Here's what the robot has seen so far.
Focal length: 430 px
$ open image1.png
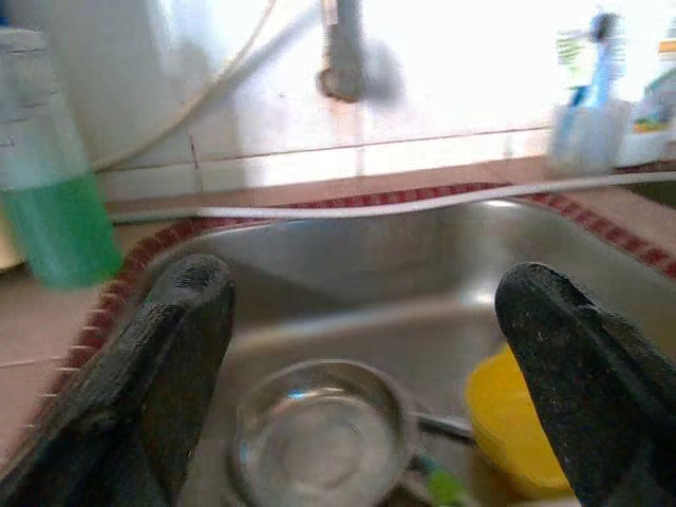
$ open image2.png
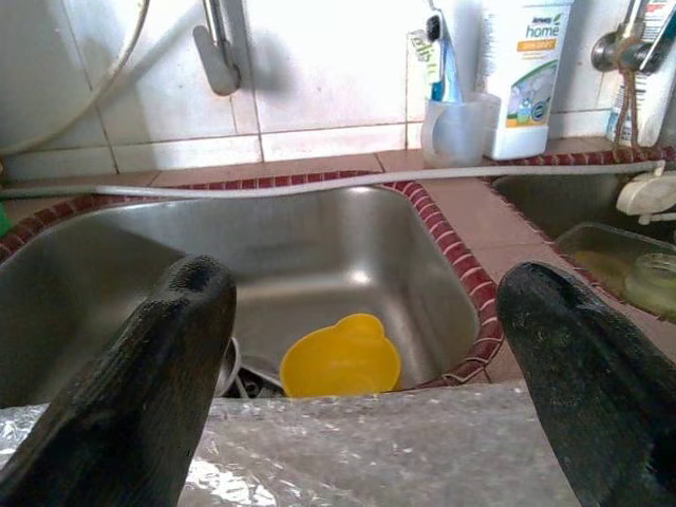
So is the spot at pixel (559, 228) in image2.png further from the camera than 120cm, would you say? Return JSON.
{"estimate": false}
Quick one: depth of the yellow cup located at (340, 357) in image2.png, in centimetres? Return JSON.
{"estimate_cm": 40.2}
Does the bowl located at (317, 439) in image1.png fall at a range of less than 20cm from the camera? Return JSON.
{"estimate": false}
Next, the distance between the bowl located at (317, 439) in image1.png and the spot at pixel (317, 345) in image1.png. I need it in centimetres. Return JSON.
{"estimate_cm": 11.1}
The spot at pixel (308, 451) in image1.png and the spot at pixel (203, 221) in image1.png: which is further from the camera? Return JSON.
{"estimate": "spot at pixel (203, 221) in image1.png"}
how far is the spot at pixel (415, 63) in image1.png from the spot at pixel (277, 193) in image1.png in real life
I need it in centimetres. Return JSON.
{"estimate_cm": 20.7}
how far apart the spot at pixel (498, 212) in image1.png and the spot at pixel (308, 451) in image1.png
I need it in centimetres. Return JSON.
{"estimate_cm": 29.5}
